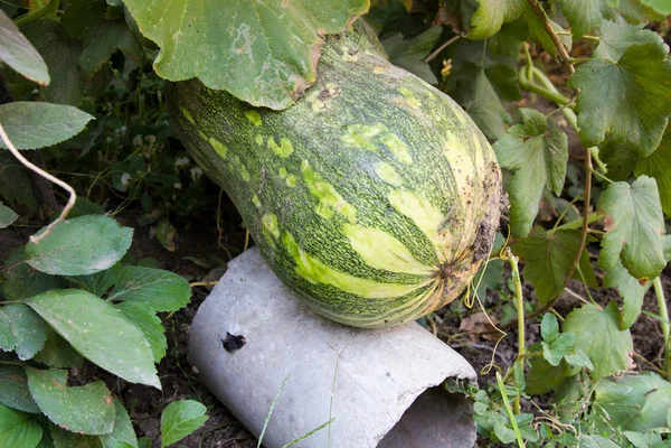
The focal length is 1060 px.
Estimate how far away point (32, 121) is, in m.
0.847
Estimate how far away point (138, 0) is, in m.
0.898
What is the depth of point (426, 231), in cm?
89.8
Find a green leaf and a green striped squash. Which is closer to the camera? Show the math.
Green leaf: pixel (98, 333), depth ≈ 81.5 cm
Green striped squash: pixel (353, 184), depth ≈ 90.2 cm
Comparison: 81.5 < 90.2
Closer to the camera: green leaf
